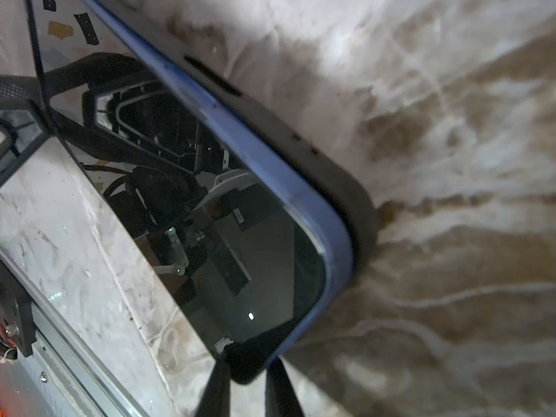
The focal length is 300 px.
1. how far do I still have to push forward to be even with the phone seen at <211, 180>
about 1.1 centimetres
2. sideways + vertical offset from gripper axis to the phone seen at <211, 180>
0.9 centimetres to the left, then 5.7 centimetres up
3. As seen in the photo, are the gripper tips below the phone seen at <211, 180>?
yes
